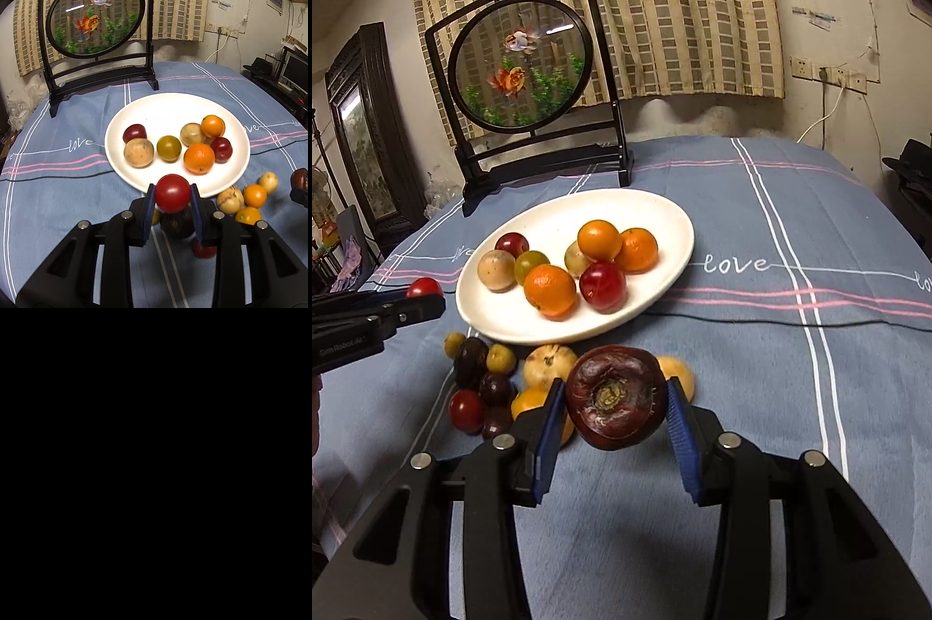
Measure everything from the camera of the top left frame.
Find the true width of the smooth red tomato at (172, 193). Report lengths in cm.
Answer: 2.7 centimeters
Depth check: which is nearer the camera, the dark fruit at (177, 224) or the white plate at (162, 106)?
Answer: the dark fruit
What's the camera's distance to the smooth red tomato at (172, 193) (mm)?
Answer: 102 millimeters
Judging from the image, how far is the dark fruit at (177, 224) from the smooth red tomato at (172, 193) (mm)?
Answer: 73 millimeters
